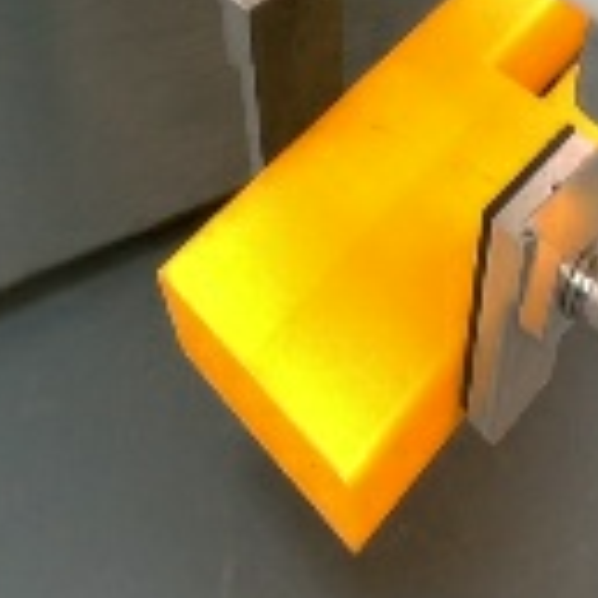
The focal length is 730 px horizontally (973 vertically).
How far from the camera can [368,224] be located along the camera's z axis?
150 mm

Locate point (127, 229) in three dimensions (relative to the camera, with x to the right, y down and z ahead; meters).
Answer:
(-0.051, -0.015, 0.224)

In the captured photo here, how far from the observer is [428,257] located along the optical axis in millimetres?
144

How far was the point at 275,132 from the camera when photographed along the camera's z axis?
6.44 inches

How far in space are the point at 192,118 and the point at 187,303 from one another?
9.4 cm

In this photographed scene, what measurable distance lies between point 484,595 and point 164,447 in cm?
8.7

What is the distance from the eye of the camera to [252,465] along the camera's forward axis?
7.42 inches

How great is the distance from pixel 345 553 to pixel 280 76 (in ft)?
0.277

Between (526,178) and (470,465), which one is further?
(470,465)

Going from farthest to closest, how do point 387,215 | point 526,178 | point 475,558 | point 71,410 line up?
point 71,410 → point 475,558 → point 387,215 → point 526,178

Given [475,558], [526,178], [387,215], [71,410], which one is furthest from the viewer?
[71,410]

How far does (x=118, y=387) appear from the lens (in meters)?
0.203

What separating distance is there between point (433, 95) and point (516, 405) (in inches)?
2.36

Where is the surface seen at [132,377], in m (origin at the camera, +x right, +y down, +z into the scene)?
(-0.046, 0.017, 0.205)

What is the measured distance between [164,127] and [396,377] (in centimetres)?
12.2

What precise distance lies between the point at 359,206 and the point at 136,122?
0.097m

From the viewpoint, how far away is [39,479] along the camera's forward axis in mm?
186

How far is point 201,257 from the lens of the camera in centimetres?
15.1

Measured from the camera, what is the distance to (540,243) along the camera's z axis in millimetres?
111

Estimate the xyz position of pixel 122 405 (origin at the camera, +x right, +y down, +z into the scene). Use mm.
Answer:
(-48, 22, 199)

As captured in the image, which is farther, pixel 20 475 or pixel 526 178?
pixel 20 475

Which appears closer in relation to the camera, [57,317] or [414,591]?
[414,591]

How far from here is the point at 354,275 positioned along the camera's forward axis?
0.471 feet
